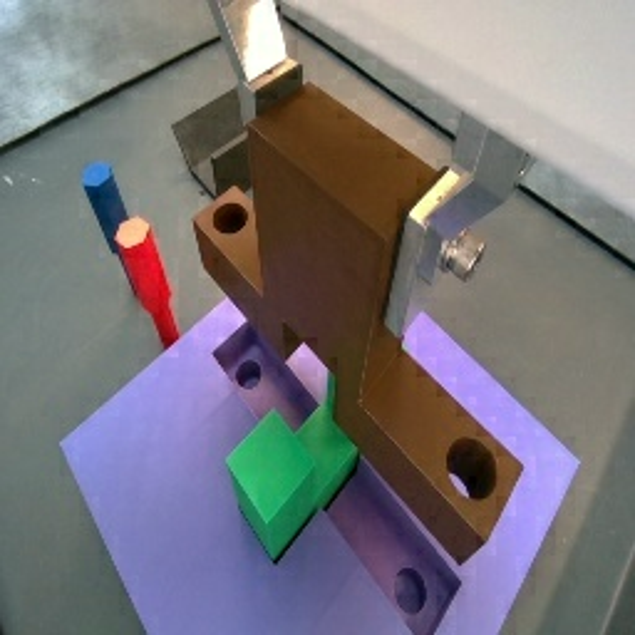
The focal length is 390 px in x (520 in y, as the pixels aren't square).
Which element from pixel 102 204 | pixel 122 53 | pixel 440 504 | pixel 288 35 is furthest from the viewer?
pixel 288 35

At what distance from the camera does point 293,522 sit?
8.00 inches

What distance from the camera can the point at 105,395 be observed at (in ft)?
1.029

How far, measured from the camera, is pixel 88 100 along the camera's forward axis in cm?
49.0

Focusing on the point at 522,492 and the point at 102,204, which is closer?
the point at 522,492

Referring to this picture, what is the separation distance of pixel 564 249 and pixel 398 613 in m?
0.333

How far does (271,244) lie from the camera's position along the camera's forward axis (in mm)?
166

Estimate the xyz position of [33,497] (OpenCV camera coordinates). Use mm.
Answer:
(-199, 95, 276)

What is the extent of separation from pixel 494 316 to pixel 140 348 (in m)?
0.317

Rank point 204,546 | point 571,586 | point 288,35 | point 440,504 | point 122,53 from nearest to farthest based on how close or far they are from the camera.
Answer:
1. point 440,504
2. point 204,546
3. point 571,586
4. point 122,53
5. point 288,35

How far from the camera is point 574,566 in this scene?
0.852 feet

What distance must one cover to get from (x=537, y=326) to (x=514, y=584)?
0.199 m

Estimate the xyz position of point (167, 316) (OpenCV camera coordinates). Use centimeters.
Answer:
(-11.2, -0.2, 30.6)

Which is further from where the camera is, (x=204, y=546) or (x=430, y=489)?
(x=204, y=546)

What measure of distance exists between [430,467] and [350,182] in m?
0.092

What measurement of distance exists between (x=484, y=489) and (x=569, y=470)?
0.112 metres

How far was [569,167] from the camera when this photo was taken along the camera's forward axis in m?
0.060

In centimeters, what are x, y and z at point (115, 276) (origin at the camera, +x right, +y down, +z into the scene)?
(-18.7, -3.2, 37.0)

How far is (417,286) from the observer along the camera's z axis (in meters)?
0.125

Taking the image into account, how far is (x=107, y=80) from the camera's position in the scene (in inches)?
19.66

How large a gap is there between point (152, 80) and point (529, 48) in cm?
57.3

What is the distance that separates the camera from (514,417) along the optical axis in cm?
25.1

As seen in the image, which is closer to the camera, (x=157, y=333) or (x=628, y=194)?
(x=628, y=194)
